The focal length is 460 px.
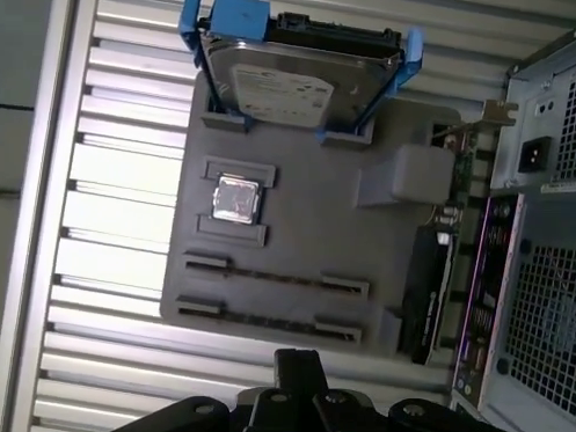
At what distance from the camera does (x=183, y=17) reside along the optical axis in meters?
0.209

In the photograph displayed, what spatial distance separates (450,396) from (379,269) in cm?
12.3

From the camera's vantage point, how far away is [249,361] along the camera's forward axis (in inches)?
14.66

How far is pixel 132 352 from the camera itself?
0.368 meters

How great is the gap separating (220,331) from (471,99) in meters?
0.279

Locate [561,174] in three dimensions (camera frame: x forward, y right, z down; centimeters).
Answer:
(31.4, 18.3, -2.8)

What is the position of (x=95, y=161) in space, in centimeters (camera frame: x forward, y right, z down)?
(36.7, -15.7, -4.5)

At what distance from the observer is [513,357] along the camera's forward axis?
301 millimetres

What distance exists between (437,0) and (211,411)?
0.383 metres

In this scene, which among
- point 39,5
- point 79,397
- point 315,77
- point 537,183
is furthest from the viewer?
point 39,5

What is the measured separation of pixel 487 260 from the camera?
35.7 cm

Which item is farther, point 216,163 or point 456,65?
point 456,65

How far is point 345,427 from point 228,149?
0.292 metres

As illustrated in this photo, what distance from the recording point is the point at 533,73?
35.8cm

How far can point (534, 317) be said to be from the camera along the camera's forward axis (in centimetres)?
29.0

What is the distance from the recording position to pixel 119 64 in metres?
0.368

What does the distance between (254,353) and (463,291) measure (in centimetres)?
18.0

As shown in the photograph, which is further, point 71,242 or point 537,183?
point 71,242

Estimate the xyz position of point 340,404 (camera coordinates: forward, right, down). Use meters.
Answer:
(0.107, 0.012, 0.044)

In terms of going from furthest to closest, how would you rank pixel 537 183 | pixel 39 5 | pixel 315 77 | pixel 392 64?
pixel 39 5
pixel 537 183
pixel 315 77
pixel 392 64

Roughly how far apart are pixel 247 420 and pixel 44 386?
333 millimetres

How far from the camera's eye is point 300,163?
368 millimetres
